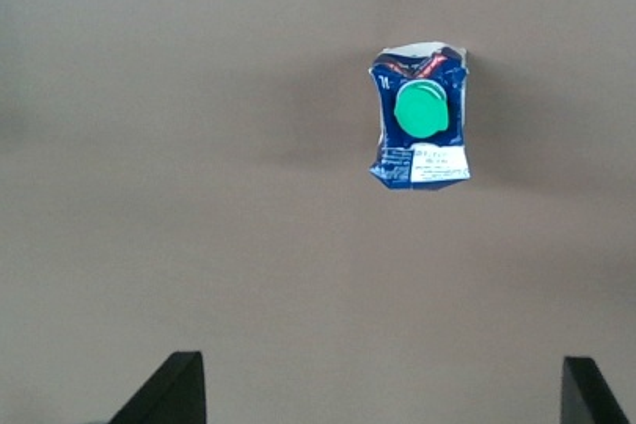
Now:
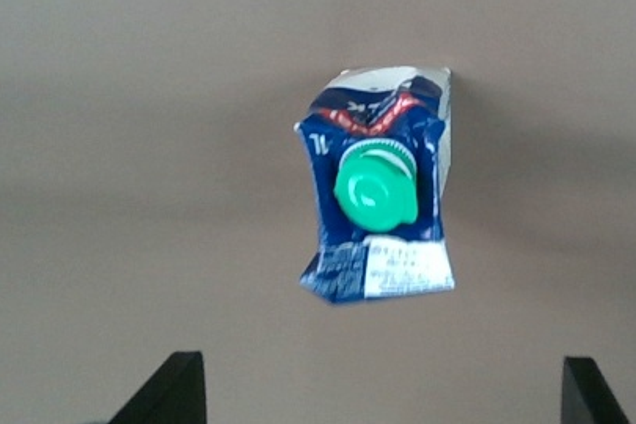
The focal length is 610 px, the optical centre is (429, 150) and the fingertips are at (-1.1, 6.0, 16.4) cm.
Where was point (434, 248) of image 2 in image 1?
[458, 150]
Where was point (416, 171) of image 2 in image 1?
[447, 100]
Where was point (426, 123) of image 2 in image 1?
[453, 70]
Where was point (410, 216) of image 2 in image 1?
[443, 127]
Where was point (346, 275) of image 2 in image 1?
[399, 169]
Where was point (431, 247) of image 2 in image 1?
[455, 149]
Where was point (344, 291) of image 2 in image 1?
[398, 178]
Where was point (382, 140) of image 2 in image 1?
[425, 80]
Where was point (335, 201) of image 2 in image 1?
[394, 119]
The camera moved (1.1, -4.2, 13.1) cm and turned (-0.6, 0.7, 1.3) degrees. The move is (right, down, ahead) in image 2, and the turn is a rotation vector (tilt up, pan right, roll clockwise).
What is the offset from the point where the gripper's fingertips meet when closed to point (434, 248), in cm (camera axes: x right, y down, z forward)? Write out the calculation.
In image 1: (458, 150)
Lens distortion: small
Without the rotation = (458, 150) rotated by (0.6, -0.7, -1.3) degrees = (450, 143)
Disparity in y = 143 - 248 = -105 px
Pixels from centre = 143 - 150 = -7 px
Depth = (focal length * move down - pixels from centre * move ahead) / disparity = (610 * (-4.2) - (-7) * 13.1) / (-105) = (-2562 - (-91.7)) / (-105) = -2470.3 / (-105) = 23.5 cm
Right of the camera = (x - centre x) * depth / focal length = (434 - 429) * 23.5 / 610 = 0.2 cm
Down from the camera = (y - centre y) * depth / focal length = (248 - 150) * 23.5 / 610 = 3.8 cm
Offset = (right, down, depth) - fingertips = (0.2, 3.8, 23.5) - (-1.1, 6.0, 16.4) = (1.3, -2.2, 7.1) cm
Would the fingertips close on that exact spot? no
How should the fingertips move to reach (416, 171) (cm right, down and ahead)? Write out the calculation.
In image 1: (447, 100)
Lens distortion: small
Without the rotation = (447, 100) rotated by (0.6, -0.7, -1.3) degrees = (438, 93)
Disparity in y = 93 - 171 = -78 px
Pixels from centre = 93 - 150 = -57 px
Depth = (focal length * move down - pixels from centre * move ahead) / disparity = (610 * (-4.2) - (-57) * 13.1) / (-78) = (-2562 - (-746.7)) / (-78) = -1815.3 / (-78) = 23.3 cm
Right of the camera = (x - centre x) * depth / focal length = (416 - 429) * 23.3 / 610 = -0.5 cm
Down from the camera = (y - centre y) * depth / focal length = (171 - 150) * 23.3 / 610 = 0.8 cm
Offset = (right, down, depth) - fingertips = (-0.5, 0.8, 23.3) - (-1.1, 6.0, 16.4) = (0.6, -5.2, 6.9) cm
Would the fingertips close on that exact spot? no
